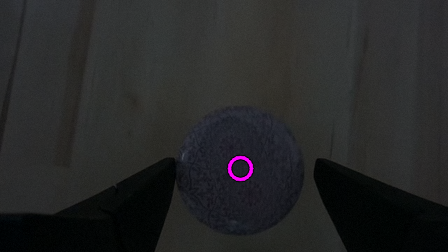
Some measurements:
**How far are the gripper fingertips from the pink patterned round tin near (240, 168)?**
0.7 cm

